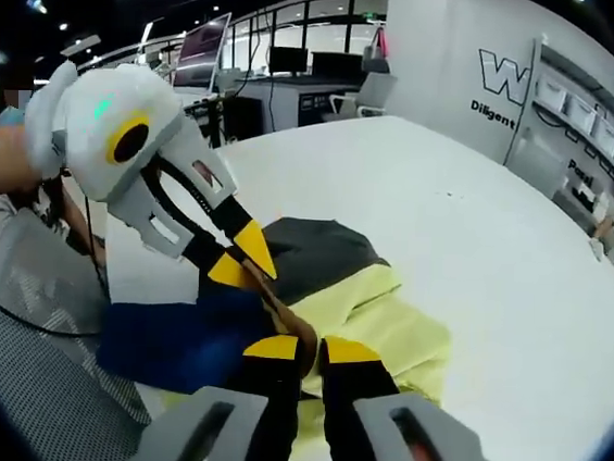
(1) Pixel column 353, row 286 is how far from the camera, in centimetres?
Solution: 19.3 cm.
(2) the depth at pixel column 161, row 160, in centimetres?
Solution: 12.3 cm.
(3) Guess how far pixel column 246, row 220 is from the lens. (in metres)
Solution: 0.151 m.
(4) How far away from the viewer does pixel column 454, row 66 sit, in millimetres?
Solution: 1592 mm.
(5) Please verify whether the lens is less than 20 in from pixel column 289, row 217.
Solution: Yes.
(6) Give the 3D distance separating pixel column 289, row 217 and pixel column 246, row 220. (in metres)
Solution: 0.176 m.
